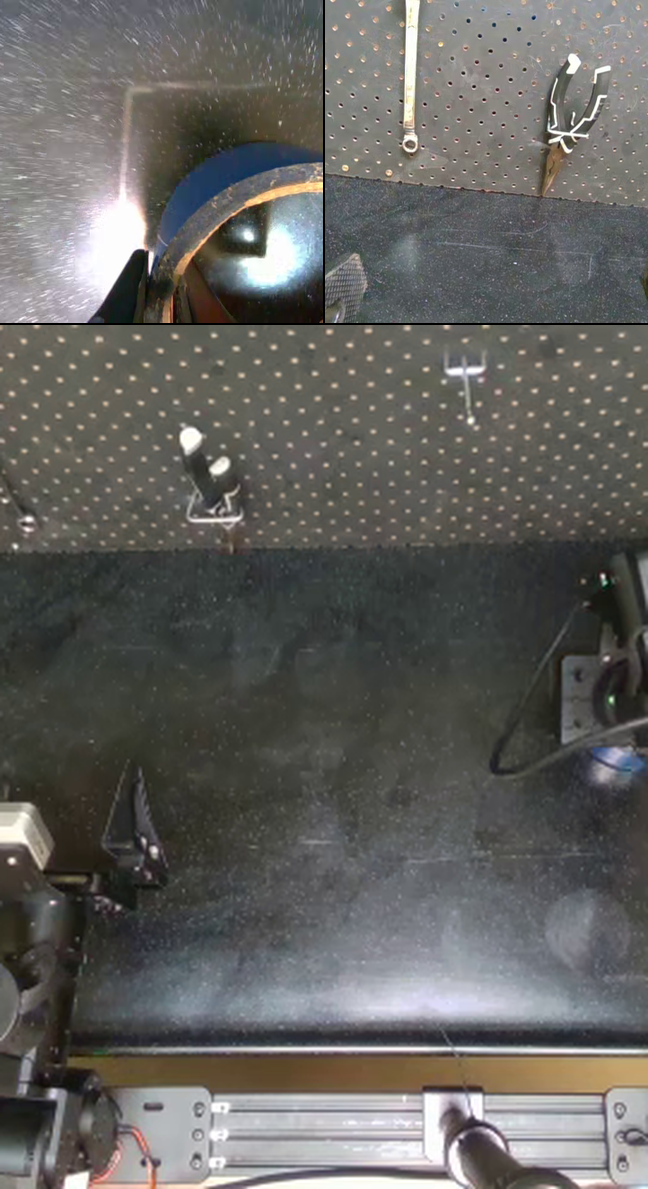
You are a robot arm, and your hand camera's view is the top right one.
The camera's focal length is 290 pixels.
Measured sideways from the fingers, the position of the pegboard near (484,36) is 2.9 cm to the left.
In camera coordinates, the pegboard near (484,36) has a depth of 29.6 cm.
